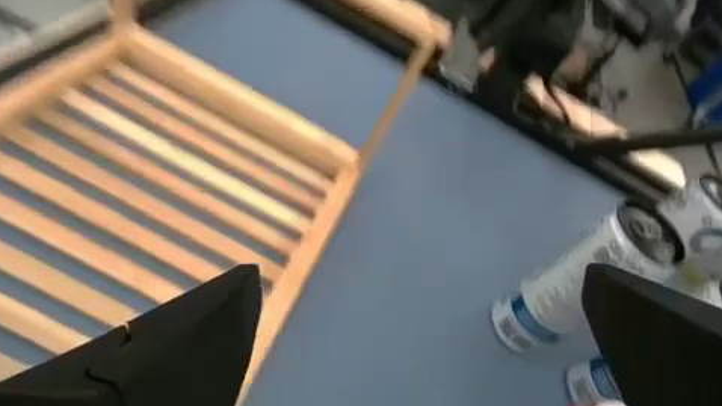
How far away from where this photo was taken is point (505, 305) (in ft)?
1.350

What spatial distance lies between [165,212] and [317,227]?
0.114 meters

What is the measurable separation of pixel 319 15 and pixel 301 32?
0.062 m

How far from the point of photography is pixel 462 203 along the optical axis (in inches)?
21.01

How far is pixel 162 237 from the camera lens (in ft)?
1.143

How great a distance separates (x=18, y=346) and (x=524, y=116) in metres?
0.623

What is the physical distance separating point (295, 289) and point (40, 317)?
0.153m

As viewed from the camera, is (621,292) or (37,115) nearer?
(621,292)

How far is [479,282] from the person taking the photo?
0.466 meters

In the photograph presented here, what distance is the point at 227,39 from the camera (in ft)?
1.753

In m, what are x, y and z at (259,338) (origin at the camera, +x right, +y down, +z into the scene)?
(-0.066, 0.088, 0.319)

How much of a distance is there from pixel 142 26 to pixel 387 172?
0.285 meters

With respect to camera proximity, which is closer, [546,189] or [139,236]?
[139,236]

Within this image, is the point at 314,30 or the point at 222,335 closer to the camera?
the point at 222,335

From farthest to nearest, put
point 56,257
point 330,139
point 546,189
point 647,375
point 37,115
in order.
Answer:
1. point 546,189
2. point 330,139
3. point 37,115
4. point 56,257
5. point 647,375

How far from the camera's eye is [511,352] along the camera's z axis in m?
0.429

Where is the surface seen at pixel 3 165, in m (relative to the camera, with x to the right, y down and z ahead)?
(-0.237, -0.025, 0.330)

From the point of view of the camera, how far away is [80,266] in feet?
1.028

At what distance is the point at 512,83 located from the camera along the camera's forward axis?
0.659 metres

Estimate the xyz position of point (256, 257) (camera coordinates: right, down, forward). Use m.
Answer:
(-0.079, 0.041, 0.373)

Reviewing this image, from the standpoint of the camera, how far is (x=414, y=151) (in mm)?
553

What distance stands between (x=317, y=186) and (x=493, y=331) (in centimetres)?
20.4

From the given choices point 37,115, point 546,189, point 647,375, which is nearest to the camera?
point 647,375
